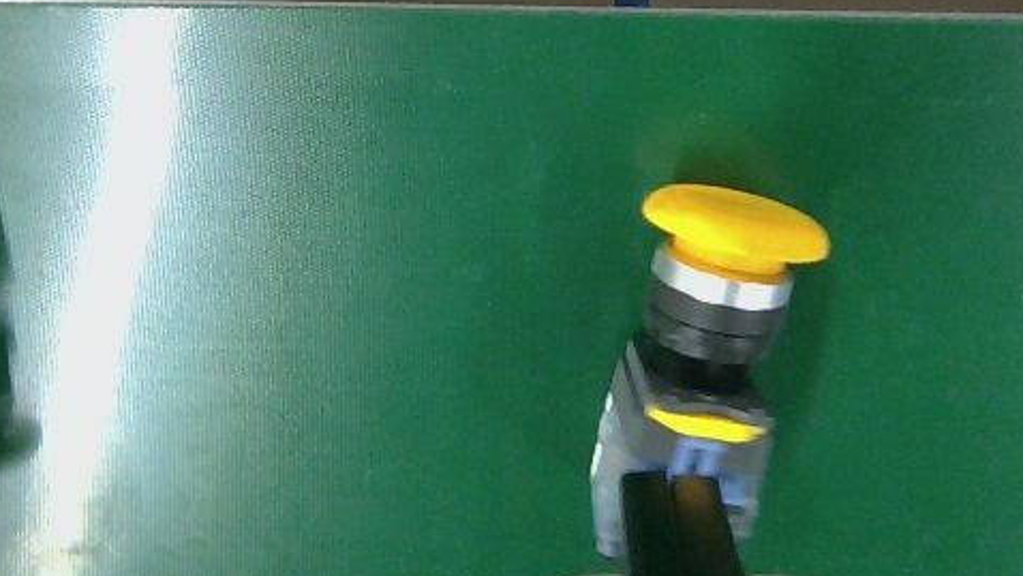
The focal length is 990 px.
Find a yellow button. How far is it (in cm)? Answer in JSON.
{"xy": [735, 234], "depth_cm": 21.1}
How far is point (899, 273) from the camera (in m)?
0.236
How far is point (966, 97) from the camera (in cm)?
22.9
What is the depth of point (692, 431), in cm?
20.4
